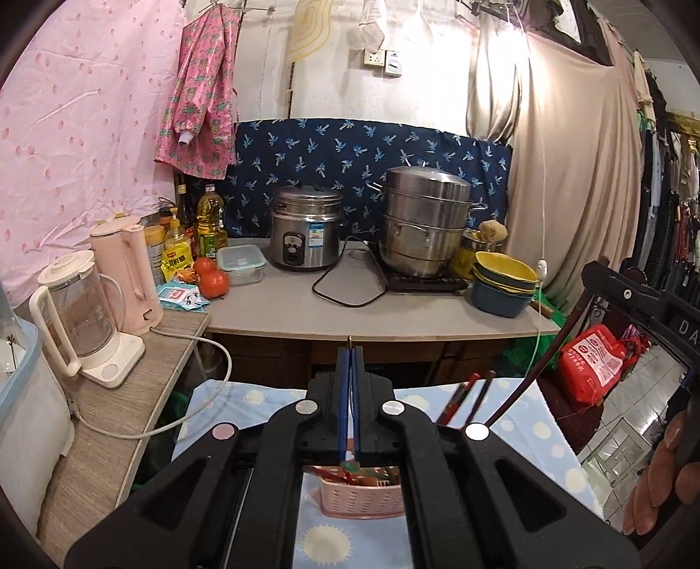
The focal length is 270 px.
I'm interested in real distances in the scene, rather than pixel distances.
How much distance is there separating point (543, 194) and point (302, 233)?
38.05 inches

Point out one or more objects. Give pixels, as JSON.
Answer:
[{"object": "thin brass-tipped utensil", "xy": [349, 339]}]

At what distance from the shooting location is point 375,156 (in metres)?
0.971

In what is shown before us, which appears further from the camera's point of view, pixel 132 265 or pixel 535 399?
pixel 535 399

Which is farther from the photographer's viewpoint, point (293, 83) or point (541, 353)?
point (293, 83)

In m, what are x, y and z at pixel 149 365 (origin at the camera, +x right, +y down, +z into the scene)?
(-0.389, 0.157, 0.396)

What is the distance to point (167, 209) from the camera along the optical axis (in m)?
0.784

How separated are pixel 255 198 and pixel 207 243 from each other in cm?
32.1

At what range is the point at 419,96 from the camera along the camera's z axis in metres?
0.955

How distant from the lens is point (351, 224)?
1.130 meters

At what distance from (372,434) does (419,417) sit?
0.049ft

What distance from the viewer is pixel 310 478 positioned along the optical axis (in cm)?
32.4

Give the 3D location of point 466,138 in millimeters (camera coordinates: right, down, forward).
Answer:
(489, -615, 939)

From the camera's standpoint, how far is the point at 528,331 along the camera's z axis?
67.7cm

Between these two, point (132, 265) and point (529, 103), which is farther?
point (529, 103)

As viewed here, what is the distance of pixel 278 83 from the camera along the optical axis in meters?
0.884

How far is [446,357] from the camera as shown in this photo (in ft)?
2.827
